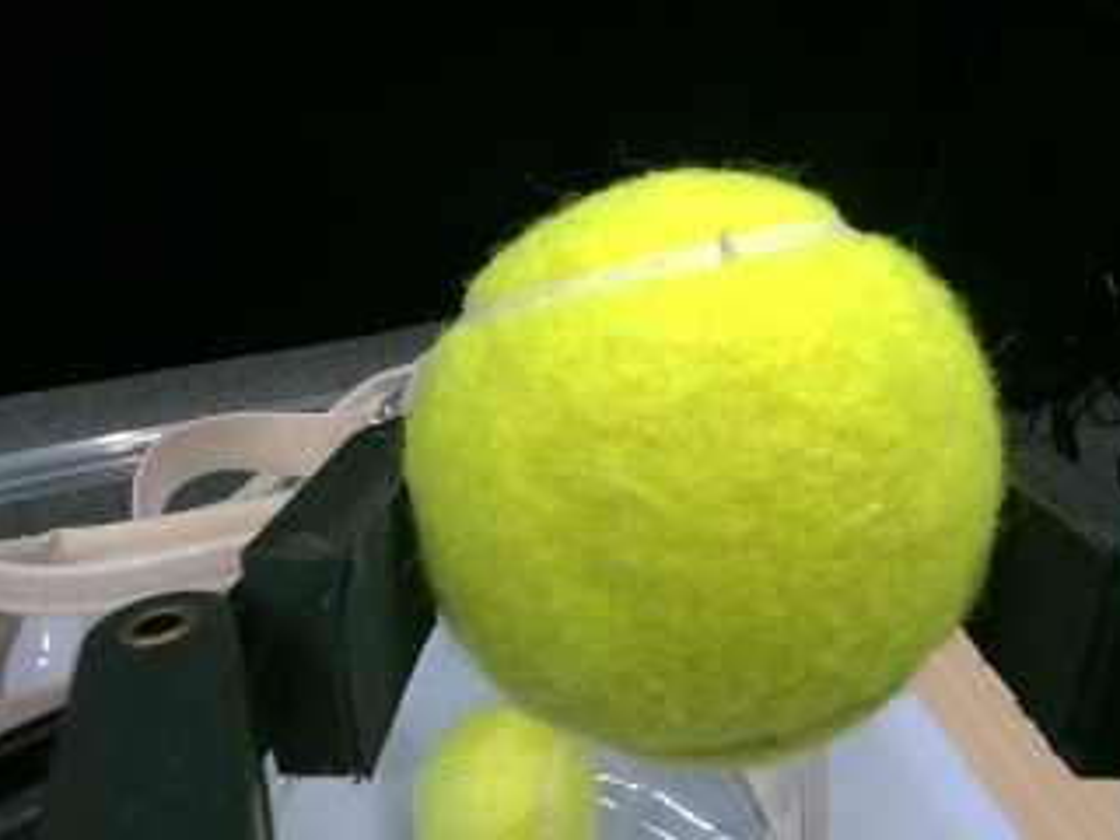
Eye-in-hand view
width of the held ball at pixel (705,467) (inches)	2.3
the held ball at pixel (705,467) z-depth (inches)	2.5
